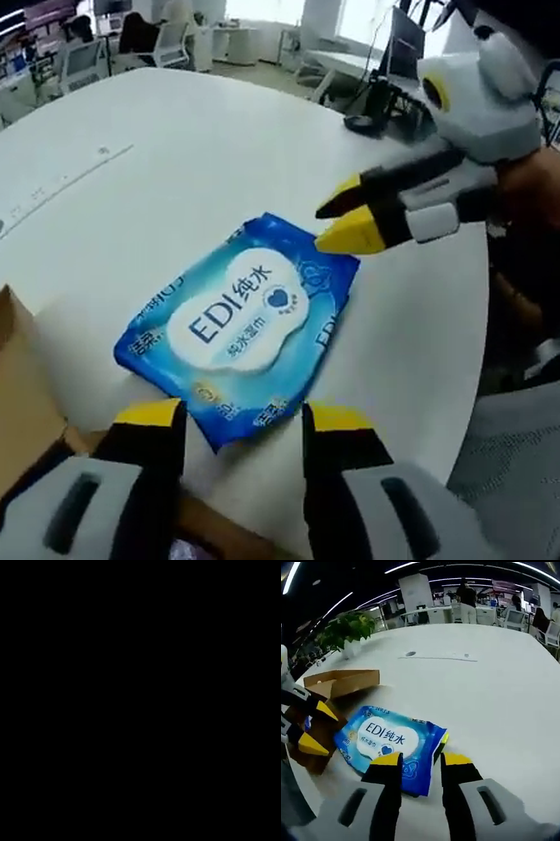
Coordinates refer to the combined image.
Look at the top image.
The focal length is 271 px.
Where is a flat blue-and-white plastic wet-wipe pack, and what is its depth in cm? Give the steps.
Position in the image: (241, 323)
Edge pixels: (189, 268), (314, 379)
Apparent size = sqrt((314 - 189)^2 + (379 - 268)^2) = 167 px
Real size: about 11.9 cm
Distance = focal length * real size / apparent size = 271 * 11.9 / 167 = 19.3 cm
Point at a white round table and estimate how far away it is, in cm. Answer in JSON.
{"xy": [143, 176], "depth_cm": 32.0}
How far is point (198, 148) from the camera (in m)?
0.367
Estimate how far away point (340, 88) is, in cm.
165.1
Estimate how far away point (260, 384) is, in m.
0.161
